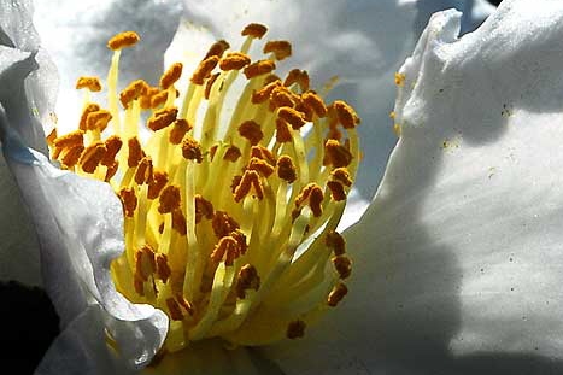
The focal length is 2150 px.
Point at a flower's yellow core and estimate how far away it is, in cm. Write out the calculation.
Location: (222, 191)
Opposite edges: (135, 34), (297, 335)
Size in the image = sqrt((297 - 135)^2 + (335 - 34)^2) = 342 px
True size ≈ 2.8 cm
Depth = focal length * true size / size in the image = 2150 * 2.8 / 342 = 17.6 cm
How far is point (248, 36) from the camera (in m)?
0.187
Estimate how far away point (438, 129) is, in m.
0.169
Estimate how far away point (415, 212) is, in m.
0.171
